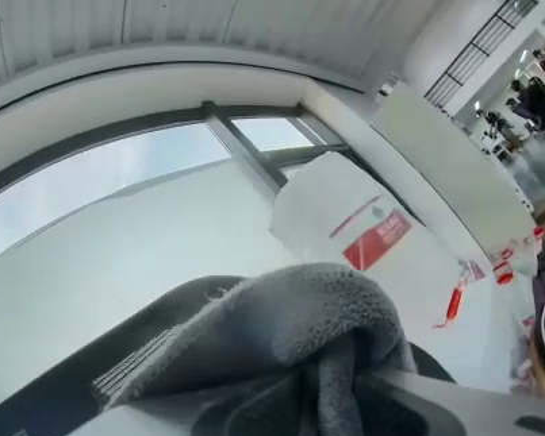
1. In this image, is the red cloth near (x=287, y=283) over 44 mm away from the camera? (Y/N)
I can't answer that: there isn't a red cloth in the photo.
2. Assess if the surface at (x=372, y=81) is at a larger distance from the camera than the surface at (x=468, y=107). (Y/N)
N
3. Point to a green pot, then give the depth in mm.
I can't find the green pot in this picture.
